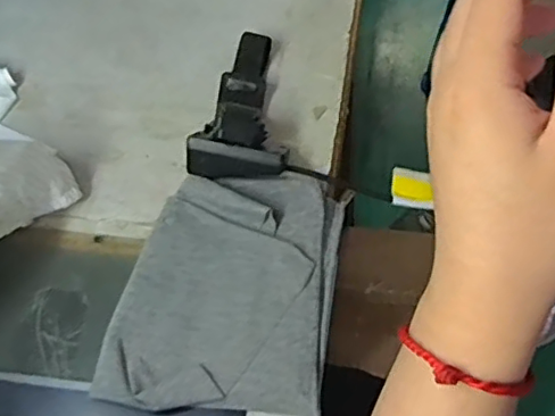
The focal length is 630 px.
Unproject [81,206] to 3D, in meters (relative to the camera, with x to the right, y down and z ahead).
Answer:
(-0.141, -0.002, 0.471)

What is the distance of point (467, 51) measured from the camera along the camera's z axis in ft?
0.720

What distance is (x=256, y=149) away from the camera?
1.444 ft

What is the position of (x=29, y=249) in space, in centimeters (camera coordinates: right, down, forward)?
(-17.3, 2.8, 45.9)

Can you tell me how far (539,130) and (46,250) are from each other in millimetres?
357

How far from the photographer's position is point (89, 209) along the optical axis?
0.469 metres

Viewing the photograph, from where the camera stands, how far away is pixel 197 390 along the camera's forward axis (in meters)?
0.388

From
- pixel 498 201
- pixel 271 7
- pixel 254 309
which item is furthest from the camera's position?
pixel 271 7

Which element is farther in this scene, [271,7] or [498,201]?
[271,7]

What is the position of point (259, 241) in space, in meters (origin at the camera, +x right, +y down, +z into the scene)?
(-0.011, 0.022, 0.433)

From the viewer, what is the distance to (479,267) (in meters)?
0.220

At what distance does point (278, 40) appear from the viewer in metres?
0.525

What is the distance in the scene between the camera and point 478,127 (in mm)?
211

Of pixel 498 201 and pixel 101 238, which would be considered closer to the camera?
pixel 498 201

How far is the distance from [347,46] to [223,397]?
0.965 feet

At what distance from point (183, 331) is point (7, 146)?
0.561 feet

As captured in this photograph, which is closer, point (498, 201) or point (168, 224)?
point (498, 201)

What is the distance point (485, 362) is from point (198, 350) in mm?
220

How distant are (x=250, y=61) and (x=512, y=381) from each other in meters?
0.340

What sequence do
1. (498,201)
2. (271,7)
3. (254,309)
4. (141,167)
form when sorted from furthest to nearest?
(271,7) > (141,167) > (254,309) > (498,201)

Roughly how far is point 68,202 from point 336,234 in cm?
19.1

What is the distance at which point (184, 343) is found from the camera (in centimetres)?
41.0

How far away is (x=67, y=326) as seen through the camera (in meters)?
0.431
